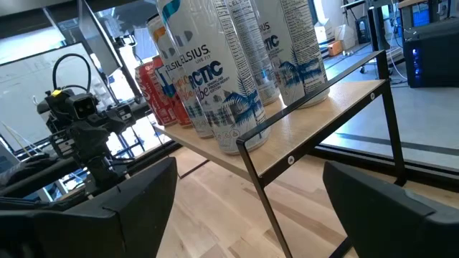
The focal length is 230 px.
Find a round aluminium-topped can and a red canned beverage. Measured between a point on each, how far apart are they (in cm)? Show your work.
Round aluminium-topped can: pixel (285, 24), depth ≈ 27.1 cm
Red canned beverage: pixel (160, 104), depth ≈ 46.1 cm
Difference in the image plane ≈ 21.9 cm
Depth difference = 46.1 − 27.1 = 19.0 cm
Distance = √(difference in the image plane² + depth difference²) = √(21.9² + 19.0²) = 29.0 cm
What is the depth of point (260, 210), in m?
0.363
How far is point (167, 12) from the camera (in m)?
0.204
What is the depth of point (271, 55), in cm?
29.1
